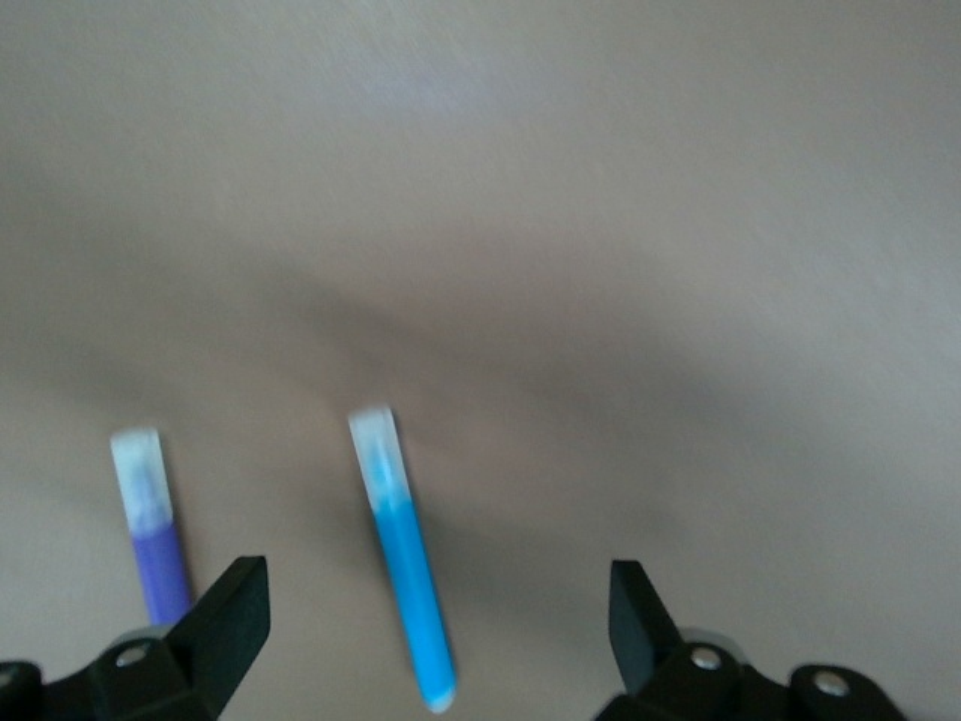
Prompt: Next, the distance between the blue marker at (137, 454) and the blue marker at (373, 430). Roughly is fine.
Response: 3in

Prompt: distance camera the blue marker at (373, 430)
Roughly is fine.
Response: 8in

